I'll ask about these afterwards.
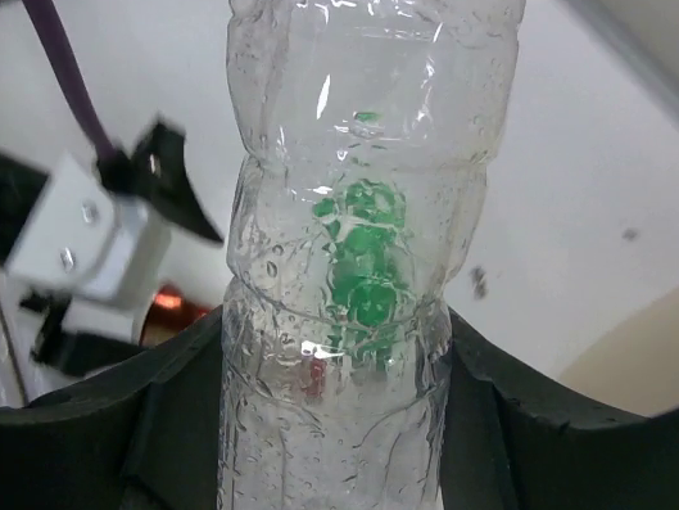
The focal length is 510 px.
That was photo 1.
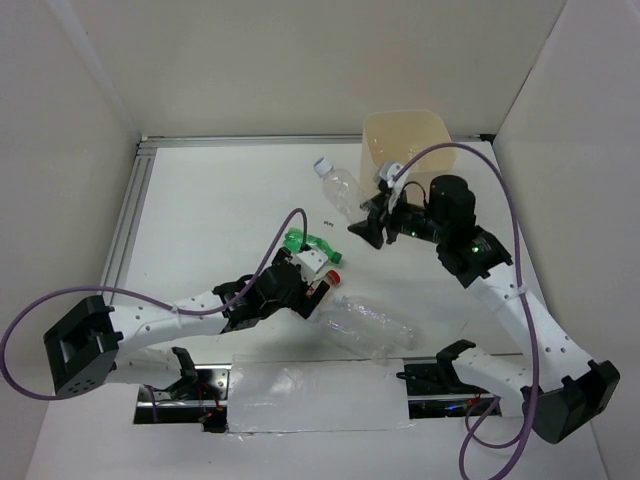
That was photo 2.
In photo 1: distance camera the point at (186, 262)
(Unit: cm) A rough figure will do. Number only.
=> 46
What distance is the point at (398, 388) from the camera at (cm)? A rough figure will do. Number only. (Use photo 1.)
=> 12
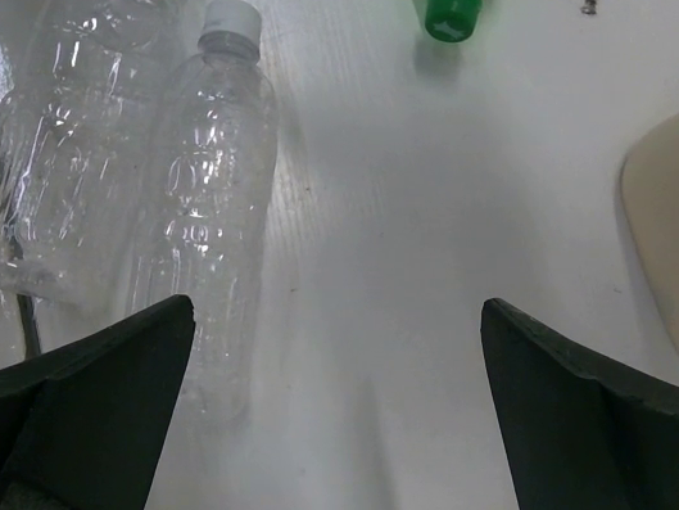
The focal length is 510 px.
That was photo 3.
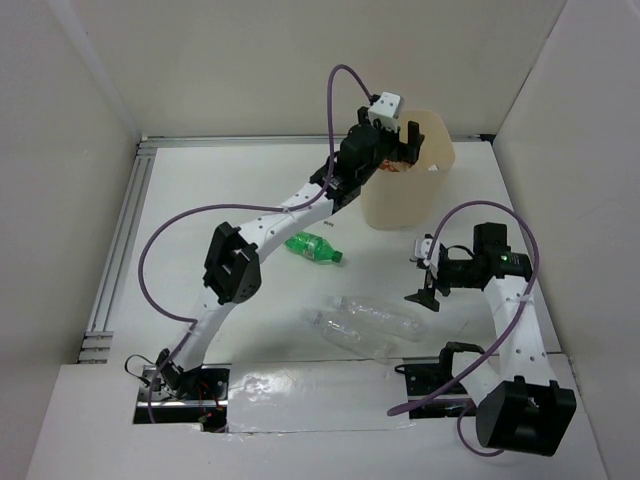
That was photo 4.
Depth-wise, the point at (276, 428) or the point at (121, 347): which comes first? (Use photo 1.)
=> point at (276, 428)
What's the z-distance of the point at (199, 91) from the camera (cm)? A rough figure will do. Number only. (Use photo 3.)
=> 25
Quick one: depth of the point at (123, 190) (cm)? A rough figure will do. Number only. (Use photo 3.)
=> 28
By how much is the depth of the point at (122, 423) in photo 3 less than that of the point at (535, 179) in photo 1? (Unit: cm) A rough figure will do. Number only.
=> 40
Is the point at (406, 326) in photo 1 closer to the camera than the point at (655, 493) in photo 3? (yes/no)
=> no
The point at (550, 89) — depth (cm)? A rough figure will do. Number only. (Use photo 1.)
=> 56
